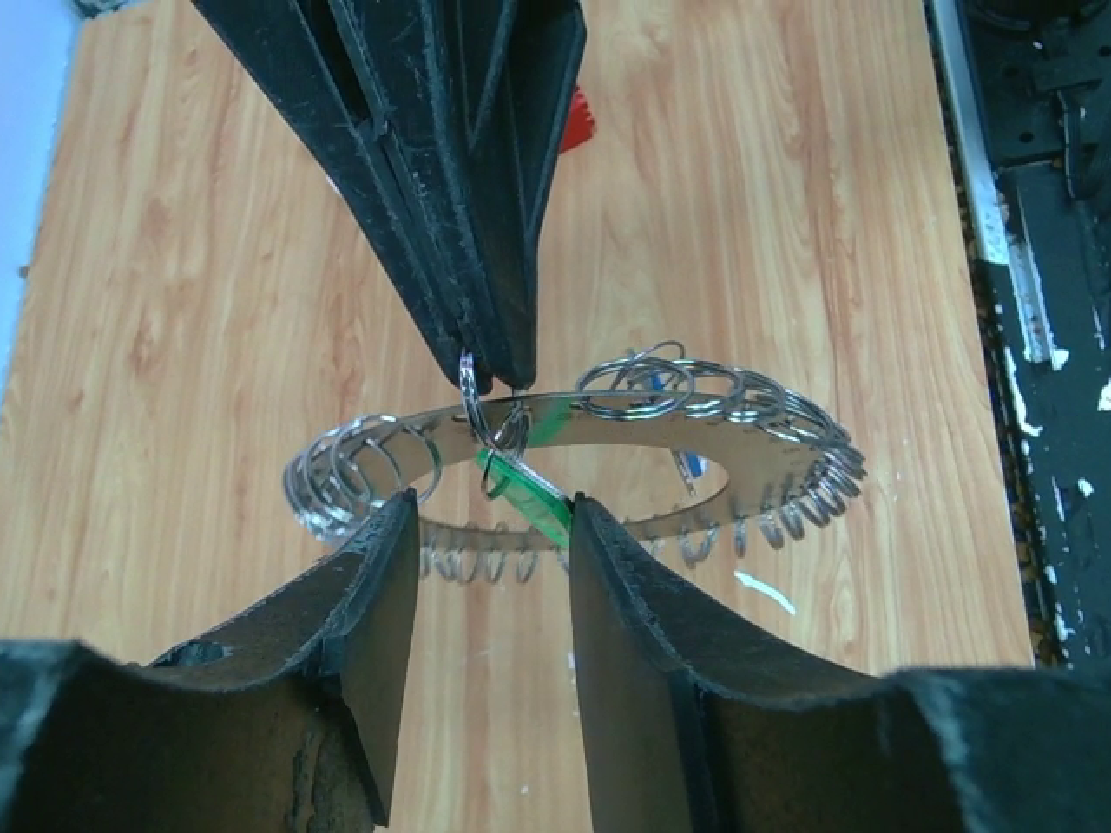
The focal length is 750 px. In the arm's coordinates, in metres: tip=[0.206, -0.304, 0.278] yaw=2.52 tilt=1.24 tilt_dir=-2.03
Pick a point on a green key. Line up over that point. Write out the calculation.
Green key: at (537, 500)
Spot straight below the gripper: (704, 607)
Error right in the image ≈ 0.008 m, ignoring height (the point only appears left of the landing spot because of the viewpoint)
Error up in the image ≈ 0.002 m
Image right, in the arm's axes = (cos(yaw), sin(yaw)) = (cos(2.52), sin(2.52)) = (-0.813, 0.582)
Image up, in the arm's axes = (-sin(yaw), cos(yaw)) = (-0.582, -0.813)
Move = error right × image right + error up × image up = 0.008 × (-0.813, 0.582) + 0.002 × (-0.582, -0.813) = (-0.008, 0.003) m
New position = tip + move = (0.206, -0.304) + (-0.008, 0.003) = (0.198, -0.301) m
Distance to move = √((-0.008)² + 0.003²) = 0.009 m
Already lined up (within 0.02 m)? 0.009 < 0.02, so yes
